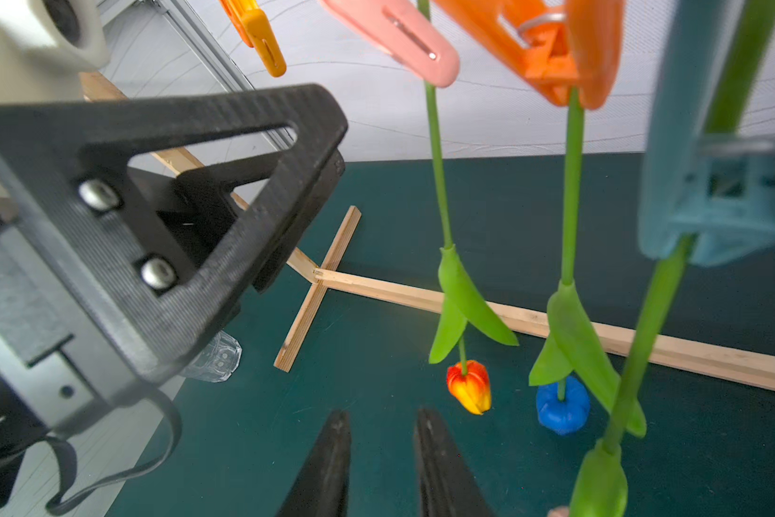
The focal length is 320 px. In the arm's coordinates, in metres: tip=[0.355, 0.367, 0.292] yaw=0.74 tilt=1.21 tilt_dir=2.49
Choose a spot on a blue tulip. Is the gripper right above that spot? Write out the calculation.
Blue tulip: pixel (563, 406)
Going straight down, the gripper lands at: (505, 505)
Offset right in the image ≈ 0.070 m
Offset up in the image ≈ 0.065 m
Image right, in the arm's axes = (cos(yaw), sin(yaw)) = (cos(0.74), sin(0.74)) = (0.738, 0.674)
Image up, in the arm's axes = (-sin(yaw), cos(yaw)) = (-0.674, 0.738)
Move = offset right * image right + offset up * image up = 0.070 * (0.738, 0.674) + 0.065 * (-0.674, 0.738) = (0.008, 0.095) m
Goal = tip + move = (0.355, 0.367) + (0.008, 0.095) = (0.363, 0.462) m
Length of the move = sqrt(0.008^2 + 0.095^2) = 0.095 m
Lined up (within 0.02 m)? 0.095 >= 0.02, so no
